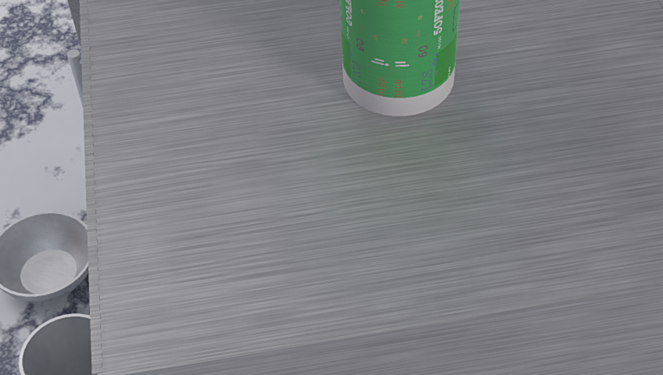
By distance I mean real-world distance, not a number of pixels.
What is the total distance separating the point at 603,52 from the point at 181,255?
11.29 inches

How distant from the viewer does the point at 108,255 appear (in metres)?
0.581

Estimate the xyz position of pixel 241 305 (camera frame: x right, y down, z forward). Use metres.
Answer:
(-0.046, 0.060, 0.558)

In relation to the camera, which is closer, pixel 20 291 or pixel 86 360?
pixel 86 360

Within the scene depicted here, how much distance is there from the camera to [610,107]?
639 millimetres

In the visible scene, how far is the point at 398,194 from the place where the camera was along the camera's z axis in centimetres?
60.1

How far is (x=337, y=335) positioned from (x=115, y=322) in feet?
0.371

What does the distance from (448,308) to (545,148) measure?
0.124 m

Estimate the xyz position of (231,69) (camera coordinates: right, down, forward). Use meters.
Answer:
(-0.062, -0.072, 0.670)

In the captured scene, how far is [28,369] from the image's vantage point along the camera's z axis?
1.008 metres

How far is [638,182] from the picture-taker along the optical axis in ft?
1.972

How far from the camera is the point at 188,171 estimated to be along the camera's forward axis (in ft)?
2.028

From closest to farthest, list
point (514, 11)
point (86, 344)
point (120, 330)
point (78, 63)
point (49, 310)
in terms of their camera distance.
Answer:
point (120, 330) < point (514, 11) < point (78, 63) < point (86, 344) < point (49, 310)

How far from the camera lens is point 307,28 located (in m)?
0.693

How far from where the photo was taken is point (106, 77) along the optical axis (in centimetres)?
67.0

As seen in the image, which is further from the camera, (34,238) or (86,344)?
(34,238)

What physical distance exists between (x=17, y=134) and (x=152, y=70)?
2.332ft
